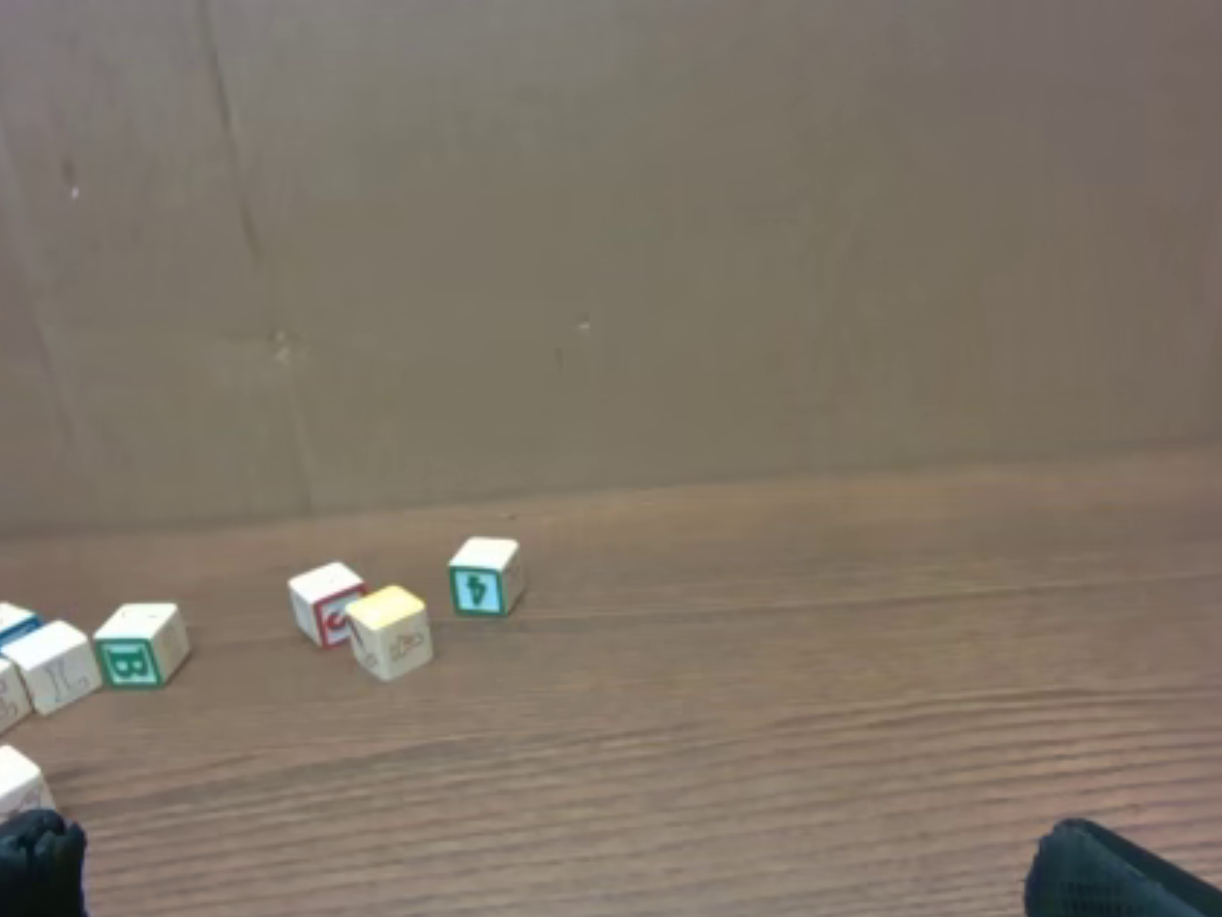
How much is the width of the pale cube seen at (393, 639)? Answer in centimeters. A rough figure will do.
4 centimeters
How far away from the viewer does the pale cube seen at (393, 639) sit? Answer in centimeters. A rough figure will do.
45 centimeters
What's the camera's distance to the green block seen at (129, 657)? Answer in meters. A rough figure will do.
0.46 meters
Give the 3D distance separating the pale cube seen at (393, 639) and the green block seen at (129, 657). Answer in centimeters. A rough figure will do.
13 centimeters
